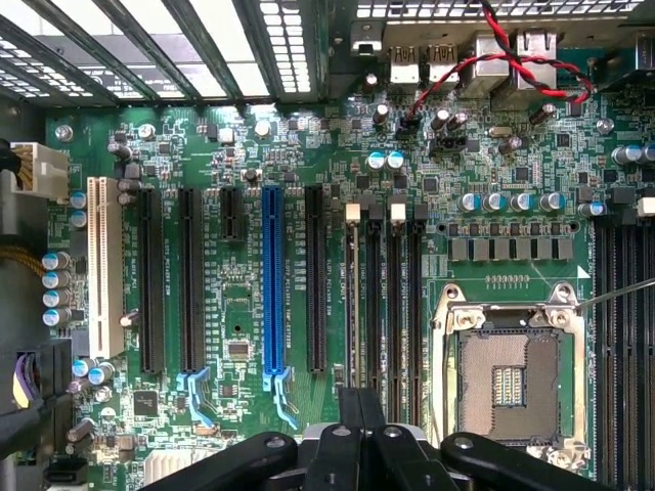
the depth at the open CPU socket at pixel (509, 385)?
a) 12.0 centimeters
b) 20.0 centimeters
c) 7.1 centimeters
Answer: b
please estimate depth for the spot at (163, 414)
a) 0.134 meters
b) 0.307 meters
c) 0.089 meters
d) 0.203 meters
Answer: d
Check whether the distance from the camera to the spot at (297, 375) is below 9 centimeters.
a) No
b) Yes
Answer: a
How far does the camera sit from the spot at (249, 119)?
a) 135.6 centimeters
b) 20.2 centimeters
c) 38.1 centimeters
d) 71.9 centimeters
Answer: b
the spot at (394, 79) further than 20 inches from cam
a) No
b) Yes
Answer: a
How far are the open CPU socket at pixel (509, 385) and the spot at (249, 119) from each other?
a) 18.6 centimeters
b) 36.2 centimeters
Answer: a
